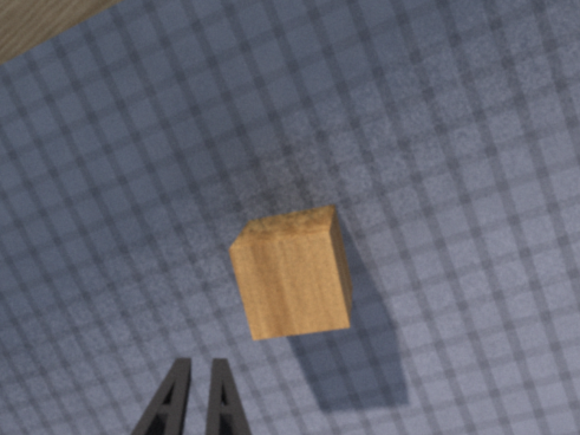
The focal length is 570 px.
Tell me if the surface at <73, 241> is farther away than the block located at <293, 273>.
Yes
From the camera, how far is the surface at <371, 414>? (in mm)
307 millimetres
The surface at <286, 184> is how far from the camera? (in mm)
277 millimetres
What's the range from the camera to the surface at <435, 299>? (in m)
0.284 metres
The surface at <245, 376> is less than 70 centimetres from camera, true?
Yes
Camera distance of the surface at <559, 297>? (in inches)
10.8 inches
